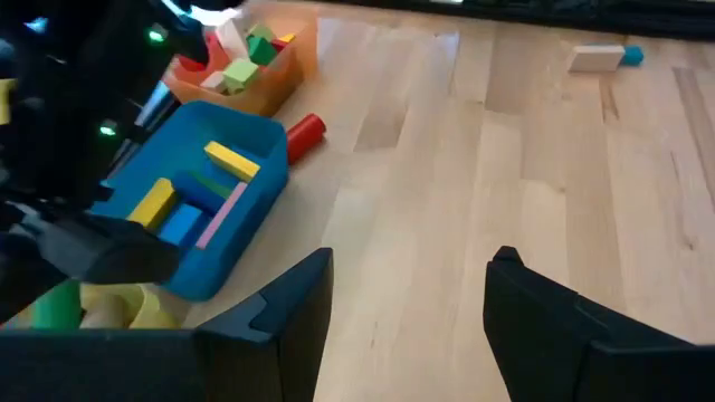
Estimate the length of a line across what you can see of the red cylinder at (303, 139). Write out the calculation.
Real span ~ 3.3 cm
Edges: (293, 126), (311, 149)
Span in the image = sqrt((311 - 293)**2 + (149 - 126)**2) = 29 px
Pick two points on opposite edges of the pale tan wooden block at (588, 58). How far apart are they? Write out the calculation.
Real span ~ 6.3 cm
Edges: (571, 58), (621, 58)
Span in the image = 621 - 571 = 50 px
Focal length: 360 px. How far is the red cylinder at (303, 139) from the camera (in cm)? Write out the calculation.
Distance from the camera = focal length * real span / span in the image = 360 * 3.3 / 29 = 41.0 cm
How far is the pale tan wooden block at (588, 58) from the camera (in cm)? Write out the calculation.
Distance from the camera = focal length * real span / span in the image = 360 * 6.3 / 50 = 45.4 cm
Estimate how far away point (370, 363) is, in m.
0.297
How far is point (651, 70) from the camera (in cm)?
47.5
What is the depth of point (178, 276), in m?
0.284
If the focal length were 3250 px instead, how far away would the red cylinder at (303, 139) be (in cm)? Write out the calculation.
Distance from the camera = focal length * real span / span in the image = 3250 * 3.3 / 29 = 369.8 cm
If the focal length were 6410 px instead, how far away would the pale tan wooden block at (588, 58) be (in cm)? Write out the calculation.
Distance from the camera = focal length * real span / span in the image = 6410 * 6.3 / 50 = 807.7 cm
